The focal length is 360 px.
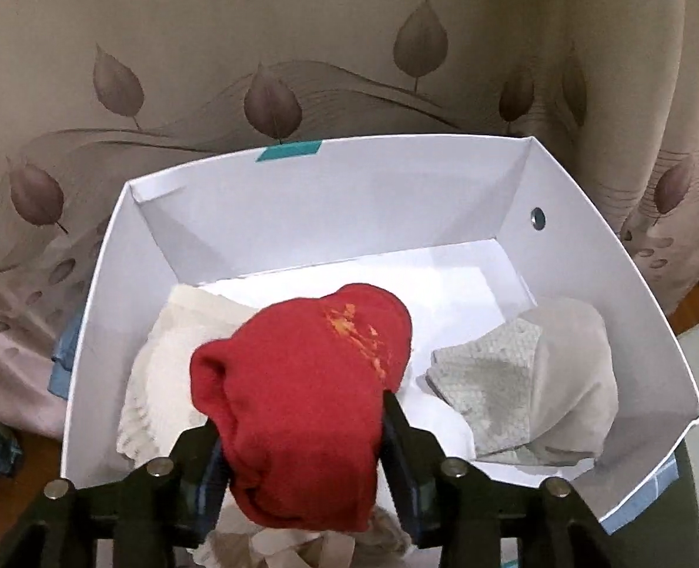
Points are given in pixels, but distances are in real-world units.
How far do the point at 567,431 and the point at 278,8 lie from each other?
14.59 inches

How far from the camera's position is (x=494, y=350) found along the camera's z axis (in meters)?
0.20

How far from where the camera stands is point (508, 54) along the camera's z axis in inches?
11.87

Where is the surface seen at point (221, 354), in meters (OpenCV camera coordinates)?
(-0.033, 0.019, 0.089)

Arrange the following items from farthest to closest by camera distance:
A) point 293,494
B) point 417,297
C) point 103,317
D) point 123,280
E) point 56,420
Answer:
point 56,420 → point 417,297 → point 123,280 → point 103,317 → point 293,494

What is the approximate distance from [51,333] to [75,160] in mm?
255

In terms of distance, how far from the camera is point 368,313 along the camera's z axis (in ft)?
0.41

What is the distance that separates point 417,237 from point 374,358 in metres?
0.20

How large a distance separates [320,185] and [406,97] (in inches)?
7.35

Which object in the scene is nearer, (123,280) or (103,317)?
(103,317)

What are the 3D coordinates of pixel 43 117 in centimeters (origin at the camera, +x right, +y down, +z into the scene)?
(-30.1, -17.7, 23.7)

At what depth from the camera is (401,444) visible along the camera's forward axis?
0.278 feet

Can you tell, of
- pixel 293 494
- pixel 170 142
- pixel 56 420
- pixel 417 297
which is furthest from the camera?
pixel 56 420

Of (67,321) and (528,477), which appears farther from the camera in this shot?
(67,321)

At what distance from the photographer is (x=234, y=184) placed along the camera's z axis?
220 mm

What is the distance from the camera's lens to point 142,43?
23.2cm

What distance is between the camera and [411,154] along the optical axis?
232 mm

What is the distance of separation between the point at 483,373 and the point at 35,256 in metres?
0.48

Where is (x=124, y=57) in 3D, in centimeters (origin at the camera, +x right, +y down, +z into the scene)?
(-19.9, -21.5, 23.6)

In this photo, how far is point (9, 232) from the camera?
268mm

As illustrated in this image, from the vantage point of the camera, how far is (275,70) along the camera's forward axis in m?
0.30

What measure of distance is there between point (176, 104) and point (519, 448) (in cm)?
41.8

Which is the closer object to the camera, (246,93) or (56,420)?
(246,93)
